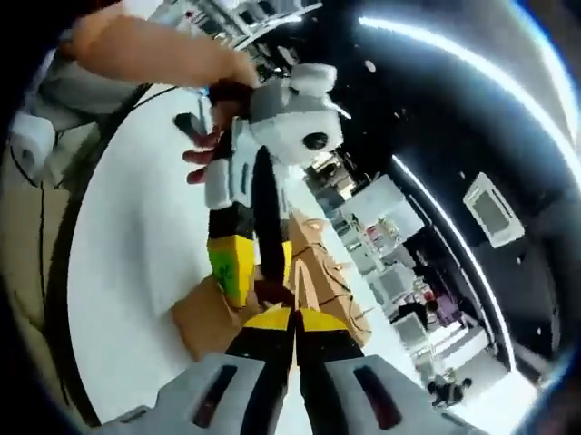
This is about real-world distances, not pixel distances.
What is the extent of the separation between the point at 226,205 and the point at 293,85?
10.8 cm

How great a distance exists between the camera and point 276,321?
9.1 centimetres

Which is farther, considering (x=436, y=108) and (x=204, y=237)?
(x=436, y=108)

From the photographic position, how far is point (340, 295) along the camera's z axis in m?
0.290

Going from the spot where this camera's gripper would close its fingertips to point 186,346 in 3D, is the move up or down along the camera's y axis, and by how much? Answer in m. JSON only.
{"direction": "down", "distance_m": 0.063}

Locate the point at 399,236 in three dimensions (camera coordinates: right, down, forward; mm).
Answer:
(2234, 368, 3634)

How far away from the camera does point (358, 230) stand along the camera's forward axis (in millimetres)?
3597

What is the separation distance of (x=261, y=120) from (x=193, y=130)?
1.034ft

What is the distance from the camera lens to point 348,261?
0.979 meters

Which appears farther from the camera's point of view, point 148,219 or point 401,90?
point 401,90

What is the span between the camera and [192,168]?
31.0 cm

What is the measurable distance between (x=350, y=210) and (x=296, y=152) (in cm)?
548.9

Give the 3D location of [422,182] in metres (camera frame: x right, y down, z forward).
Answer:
(2.667, -0.760, 3.308)

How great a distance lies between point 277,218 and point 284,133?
79mm

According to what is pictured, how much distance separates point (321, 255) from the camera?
13.22 inches

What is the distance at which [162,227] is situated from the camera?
0.189m

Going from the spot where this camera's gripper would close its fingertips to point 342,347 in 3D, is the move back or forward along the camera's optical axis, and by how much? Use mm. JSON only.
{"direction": "back", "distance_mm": 64}

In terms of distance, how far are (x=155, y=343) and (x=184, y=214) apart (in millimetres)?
177

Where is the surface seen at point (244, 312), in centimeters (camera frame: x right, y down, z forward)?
(-3.4, 6.4, 11.6)

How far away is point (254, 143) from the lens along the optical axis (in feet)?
0.468

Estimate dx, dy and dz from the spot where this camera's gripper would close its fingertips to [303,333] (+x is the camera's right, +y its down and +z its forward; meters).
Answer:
(-0.007, -0.001, -0.048)

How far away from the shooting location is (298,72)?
12.1 cm

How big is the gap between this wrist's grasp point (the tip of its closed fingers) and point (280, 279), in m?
0.052

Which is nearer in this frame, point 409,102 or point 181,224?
point 181,224

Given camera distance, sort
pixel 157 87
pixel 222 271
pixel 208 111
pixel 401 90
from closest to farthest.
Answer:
pixel 222 271 → pixel 157 87 → pixel 208 111 → pixel 401 90

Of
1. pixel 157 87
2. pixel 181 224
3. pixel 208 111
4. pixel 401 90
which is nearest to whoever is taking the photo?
pixel 181 224

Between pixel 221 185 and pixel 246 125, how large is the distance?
0.179ft
